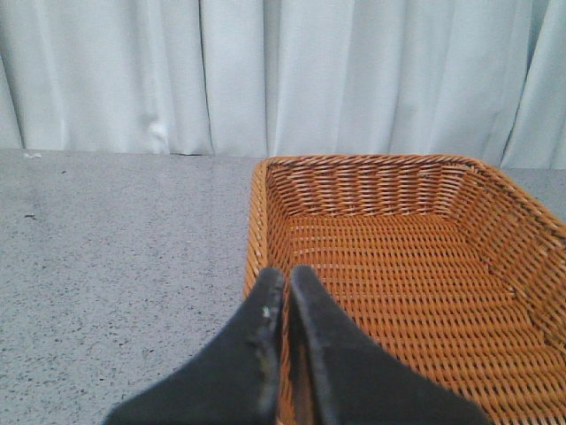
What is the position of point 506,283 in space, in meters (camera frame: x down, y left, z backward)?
(0.072, -0.181, -0.358)

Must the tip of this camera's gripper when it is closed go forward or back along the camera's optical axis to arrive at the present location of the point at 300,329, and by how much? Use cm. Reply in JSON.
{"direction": "back", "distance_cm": 3.1}

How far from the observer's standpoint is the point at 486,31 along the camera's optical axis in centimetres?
55.1

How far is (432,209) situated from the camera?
1.542 feet

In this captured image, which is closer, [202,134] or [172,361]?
[172,361]

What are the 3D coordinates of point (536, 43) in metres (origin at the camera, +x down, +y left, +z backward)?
(-0.197, -0.329, -0.574)

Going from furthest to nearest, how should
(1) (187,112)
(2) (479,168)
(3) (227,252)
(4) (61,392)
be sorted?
1. (1) (187,112)
2. (2) (479,168)
3. (3) (227,252)
4. (4) (61,392)

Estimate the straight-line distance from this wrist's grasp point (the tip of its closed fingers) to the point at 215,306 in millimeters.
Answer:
239

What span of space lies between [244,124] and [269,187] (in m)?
0.22

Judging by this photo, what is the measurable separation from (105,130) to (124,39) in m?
0.14

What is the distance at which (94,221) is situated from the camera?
460 mm

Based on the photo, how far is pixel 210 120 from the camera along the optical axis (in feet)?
2.06

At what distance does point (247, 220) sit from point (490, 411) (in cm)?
28.4

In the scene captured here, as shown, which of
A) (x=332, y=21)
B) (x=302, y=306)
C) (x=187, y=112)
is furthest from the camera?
(x=187, y=112)

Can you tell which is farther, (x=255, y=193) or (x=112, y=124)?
(x=112, y=124)

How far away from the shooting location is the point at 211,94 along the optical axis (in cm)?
60.4

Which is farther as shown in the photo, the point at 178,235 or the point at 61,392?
the point at 178,235

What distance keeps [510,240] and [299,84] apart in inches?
13.45

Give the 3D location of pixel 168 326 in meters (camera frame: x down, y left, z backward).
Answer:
(0.096, 0.085, -0.322)

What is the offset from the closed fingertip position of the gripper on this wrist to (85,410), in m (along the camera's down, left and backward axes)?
(0.092, 0.115, -0.140)

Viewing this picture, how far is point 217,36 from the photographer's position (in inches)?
22.37

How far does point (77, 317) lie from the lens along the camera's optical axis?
1.073 ft

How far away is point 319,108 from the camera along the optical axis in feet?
2.02

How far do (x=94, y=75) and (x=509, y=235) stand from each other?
21.49 inches

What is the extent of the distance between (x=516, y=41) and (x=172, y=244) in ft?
1.62

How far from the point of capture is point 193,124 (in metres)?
0.62

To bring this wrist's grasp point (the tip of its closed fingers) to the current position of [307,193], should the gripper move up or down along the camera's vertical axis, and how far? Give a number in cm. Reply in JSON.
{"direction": "up", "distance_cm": 3.5}
